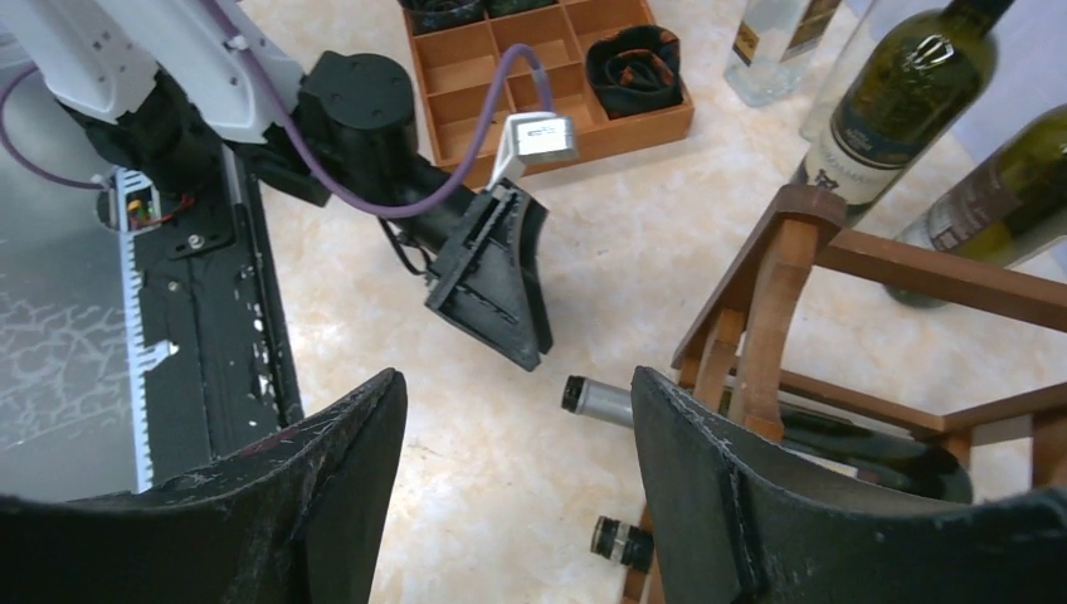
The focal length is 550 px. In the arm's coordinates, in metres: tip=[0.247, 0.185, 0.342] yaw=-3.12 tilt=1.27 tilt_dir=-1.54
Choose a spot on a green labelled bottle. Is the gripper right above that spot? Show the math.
Green labelled bottle: at (924, 76)
Spot straight below the gripper: (538, 485)
Offset right in the picture ≈ 0.259 m
Offset up in the picture ≈ 0.238 m
Picture right, in the arm's axes = (cos(yaw), sin(yaw)) = (cos(-3.12), sin(-3.12)) = (-1.000, -0.022)
Picture up, in the arm's axes = (-sin(yaw), cos(yaw)) = (0.022, -1.000)
Move = offset right × picture right + offset up × picture up = 0.259 × (-1.000, -0.022) + 0.238 × (0.022, -1.000) = (-0.254, -0.244) m
Target = tip + move = (0.247, 0.185) + (-0.254, -0.244) = (-0.007, -0.059) m
Distance to move = √((-0.254)² + (-0.244)²) = 0.352 m
Lined up (within 0.02 m)? 0.352 ≥ 0.02, so no
